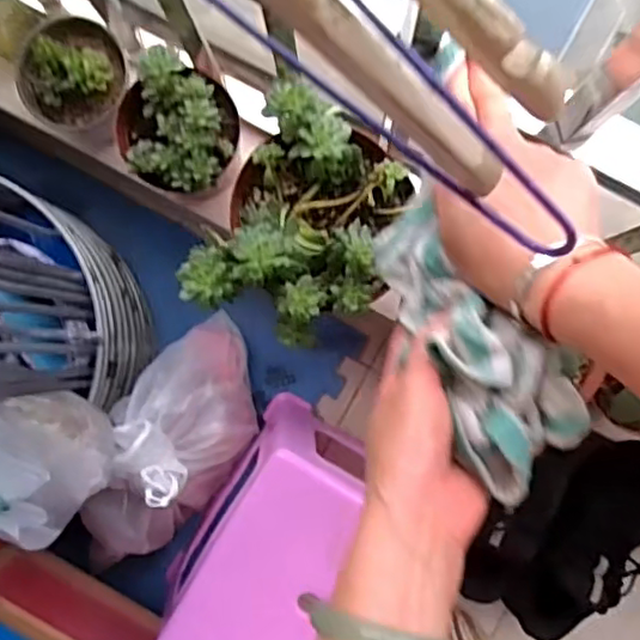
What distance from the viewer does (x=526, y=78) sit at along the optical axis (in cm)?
24.8

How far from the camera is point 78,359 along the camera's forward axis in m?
0.70

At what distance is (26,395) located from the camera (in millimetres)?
569

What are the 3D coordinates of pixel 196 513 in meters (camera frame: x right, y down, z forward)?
(-0.151, 0.238, 0.852)

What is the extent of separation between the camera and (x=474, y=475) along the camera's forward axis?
0.35 meters

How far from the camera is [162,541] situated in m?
0.78

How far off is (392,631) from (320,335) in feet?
1.99

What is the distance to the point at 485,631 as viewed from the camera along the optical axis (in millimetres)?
862

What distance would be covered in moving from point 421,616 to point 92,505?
52.1 centimetres

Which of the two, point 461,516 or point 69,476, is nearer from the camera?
point 461,516

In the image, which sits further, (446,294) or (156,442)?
(156,442)

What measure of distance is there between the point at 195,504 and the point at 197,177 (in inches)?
14.98

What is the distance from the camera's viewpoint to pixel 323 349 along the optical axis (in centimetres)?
89.4

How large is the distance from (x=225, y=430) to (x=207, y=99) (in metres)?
0.34

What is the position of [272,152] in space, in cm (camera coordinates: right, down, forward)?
(-4.1, -14.2, 61.5)

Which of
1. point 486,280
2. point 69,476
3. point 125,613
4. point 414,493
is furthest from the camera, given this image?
point 125,613

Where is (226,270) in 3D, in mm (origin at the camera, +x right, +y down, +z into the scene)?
(-78, -40, 590)

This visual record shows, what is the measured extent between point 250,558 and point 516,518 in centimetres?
29.4

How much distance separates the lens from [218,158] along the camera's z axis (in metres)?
0.68

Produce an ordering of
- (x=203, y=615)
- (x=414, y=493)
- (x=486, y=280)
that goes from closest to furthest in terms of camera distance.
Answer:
(x=414, y=493), (x=486, y=280), (x=203, y=615)

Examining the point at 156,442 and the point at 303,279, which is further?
the point at 156,442

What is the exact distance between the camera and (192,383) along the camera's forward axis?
758mm

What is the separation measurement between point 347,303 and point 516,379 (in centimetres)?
27.3
